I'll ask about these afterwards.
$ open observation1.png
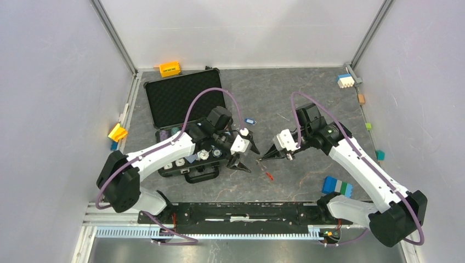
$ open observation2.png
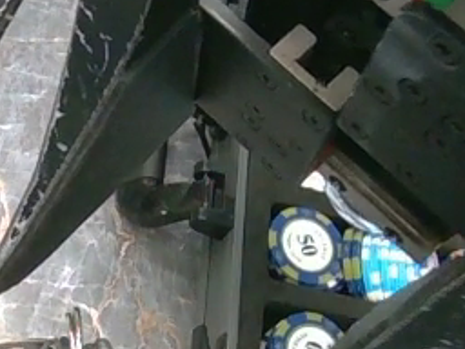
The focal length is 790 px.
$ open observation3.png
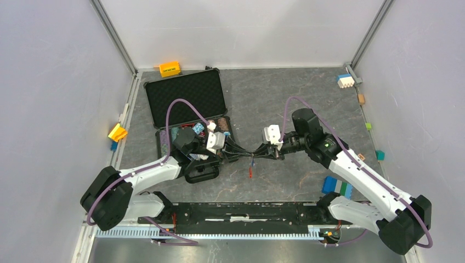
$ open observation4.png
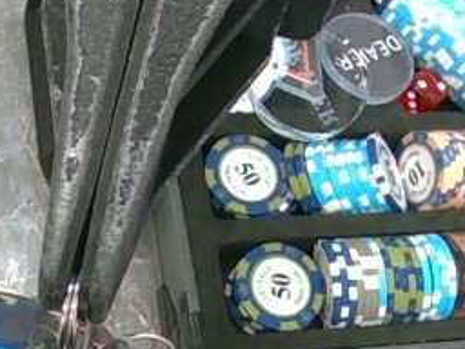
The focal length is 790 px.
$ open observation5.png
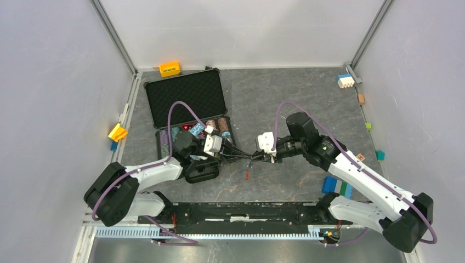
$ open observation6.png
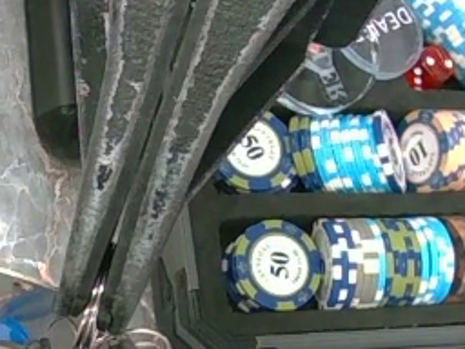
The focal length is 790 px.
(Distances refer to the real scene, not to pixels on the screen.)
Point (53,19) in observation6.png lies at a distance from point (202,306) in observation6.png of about 0.161 metres.
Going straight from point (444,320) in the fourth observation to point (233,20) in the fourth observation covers 0.252 metres.
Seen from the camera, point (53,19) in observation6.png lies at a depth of 0.380 metres.
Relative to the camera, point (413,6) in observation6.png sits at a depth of 0.410 metres.
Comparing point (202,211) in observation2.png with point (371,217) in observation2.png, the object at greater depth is point (202,211) in observation2.png.
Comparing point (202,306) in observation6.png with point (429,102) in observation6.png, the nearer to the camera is point (202,306) in observation6.png.
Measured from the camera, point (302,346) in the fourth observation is 0.335 metres away.
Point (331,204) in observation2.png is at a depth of 0.403 metres.
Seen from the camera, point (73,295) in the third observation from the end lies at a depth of 0.127 metres.
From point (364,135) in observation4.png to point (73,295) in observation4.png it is 0.281 metres.
